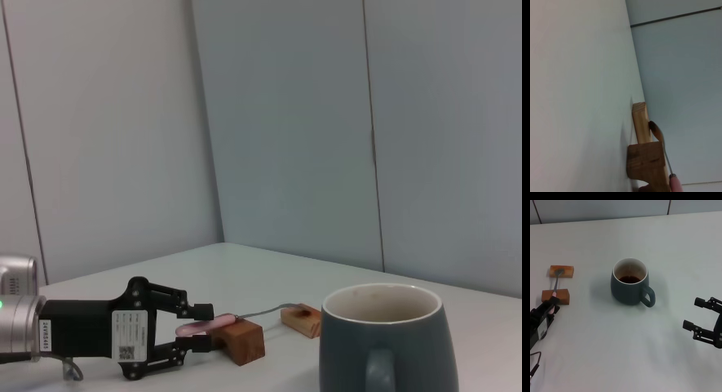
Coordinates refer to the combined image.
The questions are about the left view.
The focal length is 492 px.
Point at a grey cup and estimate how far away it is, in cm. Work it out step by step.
Position in the image: (382, 343)
Edge pixels: (320, 337), (451, 337)
Size in the image = 451 − 320 = 131 px
Real size ≈ 8.1 cm
Depth = focal length × real size ÷ size in the image = 492 × 8.1 ÷ 131 = 30.4 cm
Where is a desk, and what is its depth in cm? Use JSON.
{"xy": [246, 265], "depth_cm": 80.3}
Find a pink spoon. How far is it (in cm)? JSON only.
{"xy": [236, 317], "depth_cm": 48.4}
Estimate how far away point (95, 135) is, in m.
0.885
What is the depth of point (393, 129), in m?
0.636
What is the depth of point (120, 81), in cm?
90.5
